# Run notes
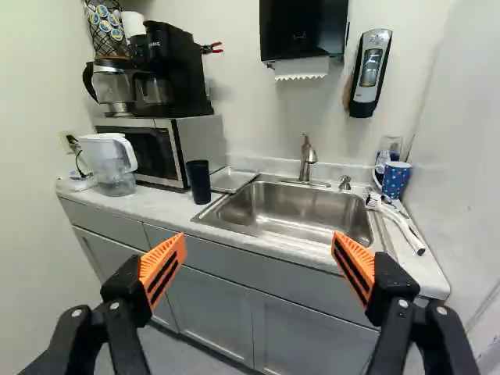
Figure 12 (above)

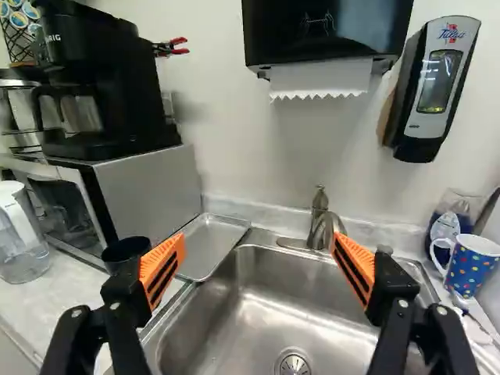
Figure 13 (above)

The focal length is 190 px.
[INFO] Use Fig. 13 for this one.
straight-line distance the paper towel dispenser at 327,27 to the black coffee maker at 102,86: 21.6 in.
